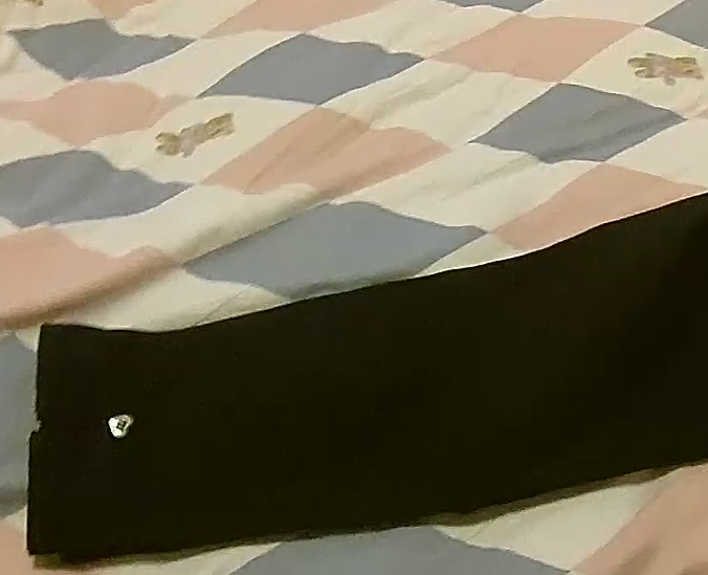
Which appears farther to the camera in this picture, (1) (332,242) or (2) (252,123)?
(2) (252,123)

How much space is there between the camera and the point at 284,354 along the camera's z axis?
0.527 m

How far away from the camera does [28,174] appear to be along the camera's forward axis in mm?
670

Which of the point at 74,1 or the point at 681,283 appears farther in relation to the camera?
the point at 74,1

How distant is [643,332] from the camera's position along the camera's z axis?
1.682ft

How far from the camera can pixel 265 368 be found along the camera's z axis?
1.710ft

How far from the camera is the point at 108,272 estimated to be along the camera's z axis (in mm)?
568

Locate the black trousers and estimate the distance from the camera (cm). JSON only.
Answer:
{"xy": [524, 375], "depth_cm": 50.7}

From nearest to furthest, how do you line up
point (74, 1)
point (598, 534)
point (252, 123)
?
1. point (598, 534)
2. point (252, 123)
3. point (74, 1)

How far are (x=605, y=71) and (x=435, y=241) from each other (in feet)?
0.992

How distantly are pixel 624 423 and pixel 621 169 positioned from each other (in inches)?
10.13

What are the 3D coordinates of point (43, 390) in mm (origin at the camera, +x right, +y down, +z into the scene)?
(-205, 63, 484)

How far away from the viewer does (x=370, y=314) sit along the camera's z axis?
54.2cm

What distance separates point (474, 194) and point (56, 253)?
339mm

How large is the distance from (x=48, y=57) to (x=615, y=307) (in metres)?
0.664

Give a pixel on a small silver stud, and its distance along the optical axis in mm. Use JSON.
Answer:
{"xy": [118, 423], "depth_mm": 491}

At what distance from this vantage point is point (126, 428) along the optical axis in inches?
19.27

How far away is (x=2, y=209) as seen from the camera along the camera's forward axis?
2.077ft

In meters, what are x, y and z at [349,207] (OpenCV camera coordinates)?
(-0.003, -0.065, 0.633)
